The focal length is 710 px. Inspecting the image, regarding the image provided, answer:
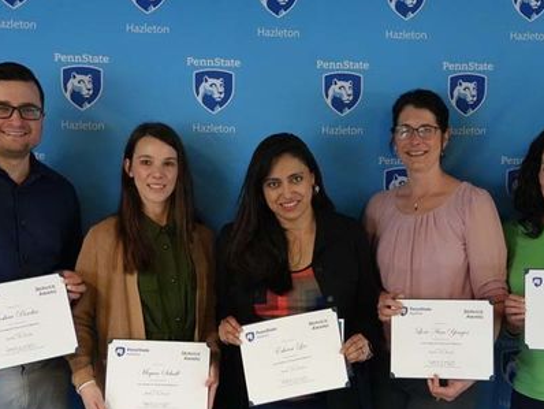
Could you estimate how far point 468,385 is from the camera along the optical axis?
2104 millimetres

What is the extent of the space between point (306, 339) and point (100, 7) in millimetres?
1384

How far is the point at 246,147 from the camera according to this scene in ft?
8.39

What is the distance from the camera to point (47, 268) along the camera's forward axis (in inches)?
84.3

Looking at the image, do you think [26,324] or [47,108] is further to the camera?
[47,108]

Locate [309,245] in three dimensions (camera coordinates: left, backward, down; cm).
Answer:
(-12, -214, 13)

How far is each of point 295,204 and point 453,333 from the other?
1.96ft

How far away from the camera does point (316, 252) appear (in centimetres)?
211

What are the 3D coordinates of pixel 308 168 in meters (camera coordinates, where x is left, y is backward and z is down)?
(-0.11, -2.13, -0.11)

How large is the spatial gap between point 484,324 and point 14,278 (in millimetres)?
1377

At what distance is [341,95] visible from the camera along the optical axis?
2.56m

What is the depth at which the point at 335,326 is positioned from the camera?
78.9 inches

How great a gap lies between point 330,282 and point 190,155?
30.5 inches

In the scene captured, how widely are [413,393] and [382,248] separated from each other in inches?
18.3

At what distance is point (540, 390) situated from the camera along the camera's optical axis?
216cm

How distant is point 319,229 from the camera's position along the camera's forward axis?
84.1 inches

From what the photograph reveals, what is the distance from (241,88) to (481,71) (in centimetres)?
88

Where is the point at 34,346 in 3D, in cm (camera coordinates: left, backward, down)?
(66, -200, 40)

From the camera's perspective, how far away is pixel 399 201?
228 centimetres

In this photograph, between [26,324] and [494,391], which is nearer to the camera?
[26,324]

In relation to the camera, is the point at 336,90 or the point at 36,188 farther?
the point at 336,90
